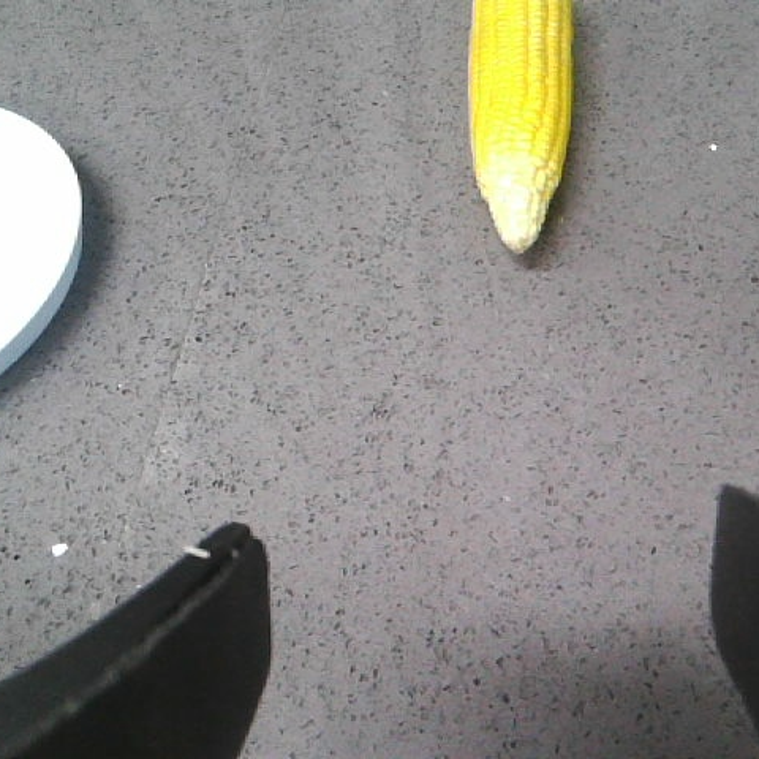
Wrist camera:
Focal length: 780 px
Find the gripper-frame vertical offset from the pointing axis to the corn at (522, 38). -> 8.3 centimeters up
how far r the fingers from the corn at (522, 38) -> 29.5 centimeters
